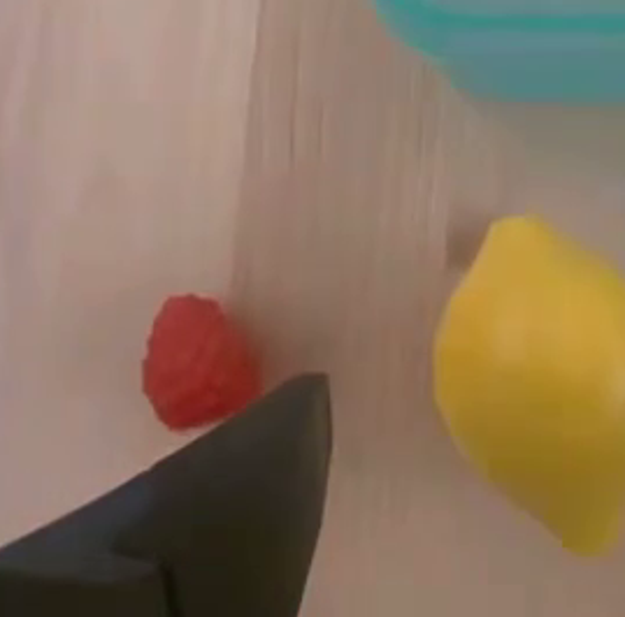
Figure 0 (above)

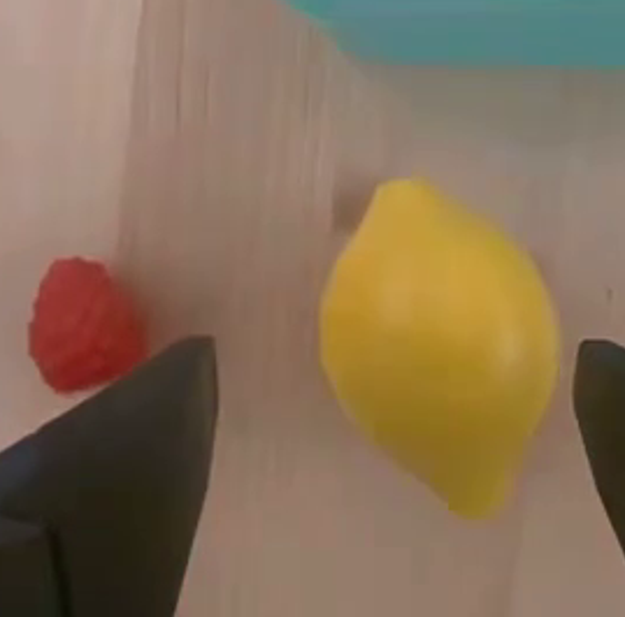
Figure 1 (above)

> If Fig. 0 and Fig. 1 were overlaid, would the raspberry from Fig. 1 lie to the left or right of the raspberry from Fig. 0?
left
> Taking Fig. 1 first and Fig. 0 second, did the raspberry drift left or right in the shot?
right
